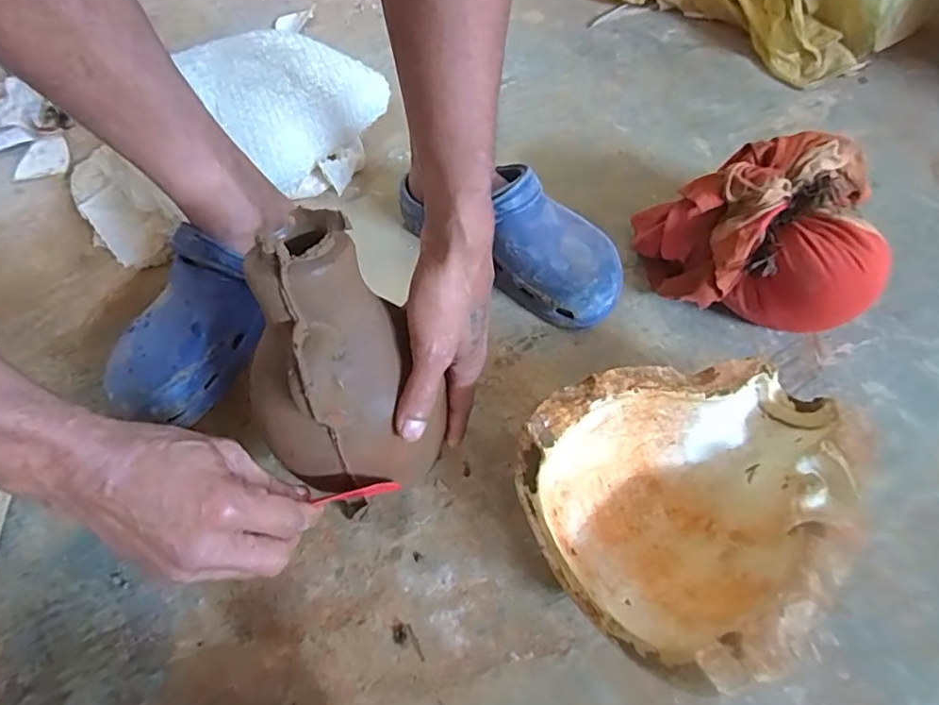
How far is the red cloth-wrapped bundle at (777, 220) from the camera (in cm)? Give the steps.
Edge pixels: (632, 243), (887, 243)
Physical size ~ 23.6 cm
Size in the image = 887 - 632 = 255 px
Focal length ~ 550 px
Distance = focal length * physical size / size in the image = 550 * 23.6 / 255 = 50.9 cm
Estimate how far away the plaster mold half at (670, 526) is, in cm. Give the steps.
Edge pixels: (514, 488), (864, 488)
Physical size ~ 24.5 cm
Size in the image = 864 - 514 = 350 px
Distance = focal length * physical size / size in the image = 550 * 24.5 / 350 = 38.5 cm
